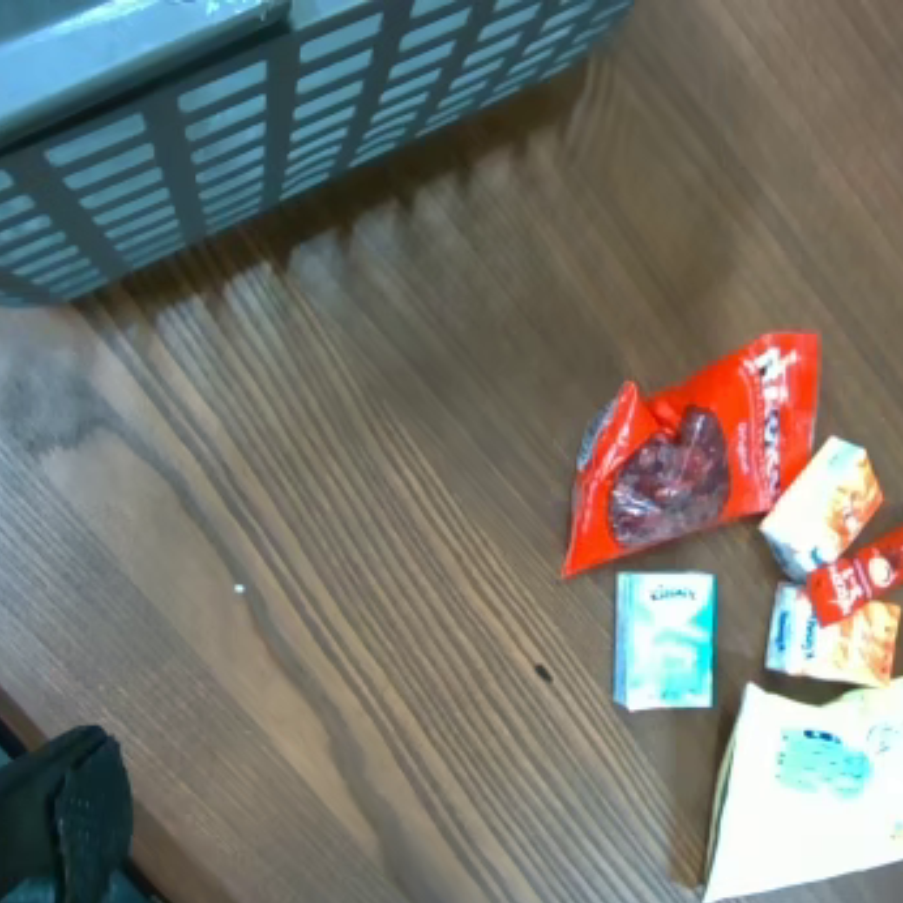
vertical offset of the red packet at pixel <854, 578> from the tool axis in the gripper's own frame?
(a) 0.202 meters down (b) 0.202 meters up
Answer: (a)
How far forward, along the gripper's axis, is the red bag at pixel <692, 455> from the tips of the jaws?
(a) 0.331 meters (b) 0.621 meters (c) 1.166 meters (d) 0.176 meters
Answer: (a)
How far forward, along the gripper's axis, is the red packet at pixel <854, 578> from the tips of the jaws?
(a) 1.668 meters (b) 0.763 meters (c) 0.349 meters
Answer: (c)
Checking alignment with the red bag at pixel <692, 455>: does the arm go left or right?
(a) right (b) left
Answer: (a)
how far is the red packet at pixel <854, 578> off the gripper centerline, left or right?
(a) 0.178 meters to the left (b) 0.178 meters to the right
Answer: (b)
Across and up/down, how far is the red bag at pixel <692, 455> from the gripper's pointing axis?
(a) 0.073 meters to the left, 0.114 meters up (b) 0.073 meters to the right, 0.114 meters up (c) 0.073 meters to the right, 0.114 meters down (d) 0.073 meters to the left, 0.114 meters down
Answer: (c)
